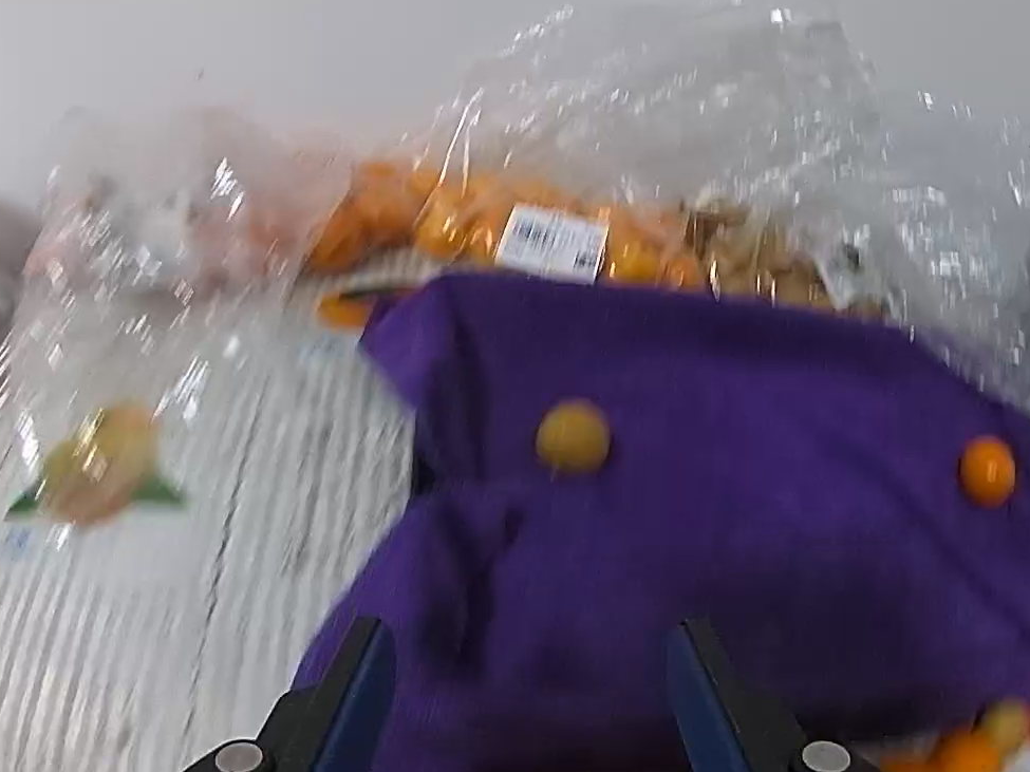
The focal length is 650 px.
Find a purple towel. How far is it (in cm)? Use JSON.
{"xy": [780, 493], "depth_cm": 26.6}
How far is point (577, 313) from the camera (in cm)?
29.7
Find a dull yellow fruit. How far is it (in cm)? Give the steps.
Pixel: (574, 436)
Opposite edges: (537, 437), (610, 437)
Span in pixels = 610 - 537 = 73 px
True span: about 2.8 cm
Distance = focal length * true span / span in pixels = 650 * 2.8 / 73 = 24.9 cm
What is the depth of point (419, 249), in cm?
36.4
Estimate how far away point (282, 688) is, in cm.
18.6
